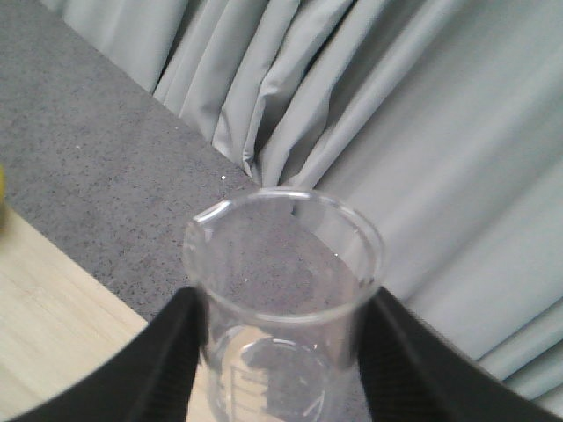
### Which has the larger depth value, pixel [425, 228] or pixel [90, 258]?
Pixel [425, 228].

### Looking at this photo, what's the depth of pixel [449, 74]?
546 mm.

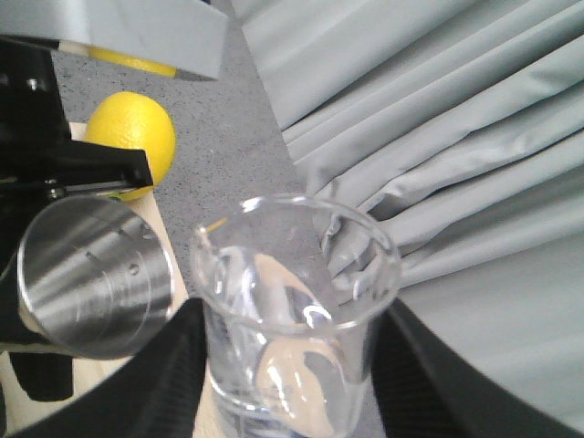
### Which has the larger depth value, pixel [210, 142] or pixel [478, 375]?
Pixel [210, 142].

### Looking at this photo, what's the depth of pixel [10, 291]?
108 mm.

